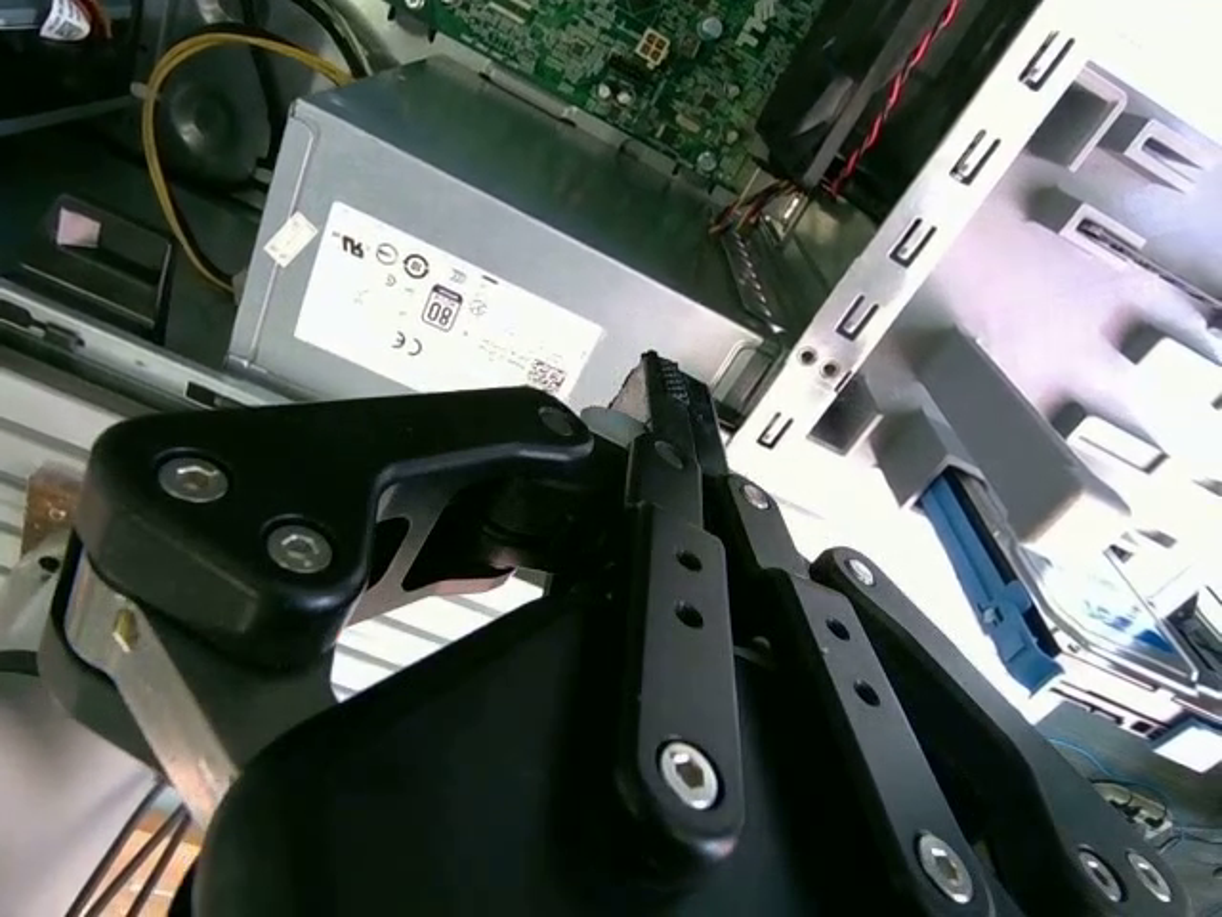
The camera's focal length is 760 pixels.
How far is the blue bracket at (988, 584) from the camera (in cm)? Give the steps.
Physical size ≈ 1.9 cm
Endpoints: (968, 595), (1010, 573)
Size in the image = sqrt((1010 - 968)^2 + (595 - 573)^2) = 47 px
Distance from the camera = focal length * physical size / size in the image = 760 * 1.9 / 47 = 30.7 cm
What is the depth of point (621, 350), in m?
0.211
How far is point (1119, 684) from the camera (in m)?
0.277
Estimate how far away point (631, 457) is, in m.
0.117
